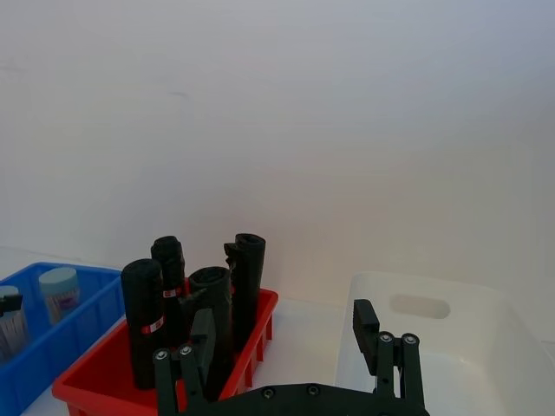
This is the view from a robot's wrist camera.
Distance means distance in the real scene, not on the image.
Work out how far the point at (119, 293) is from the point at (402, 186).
18 in.
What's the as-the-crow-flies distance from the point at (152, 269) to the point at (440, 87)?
17 in.
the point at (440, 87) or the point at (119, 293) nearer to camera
The point at (440, 87).
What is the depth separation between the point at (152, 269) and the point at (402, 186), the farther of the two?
5 in.
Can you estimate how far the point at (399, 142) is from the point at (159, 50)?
16 in.
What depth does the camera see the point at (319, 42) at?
19 in.
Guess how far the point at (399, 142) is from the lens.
19 in.
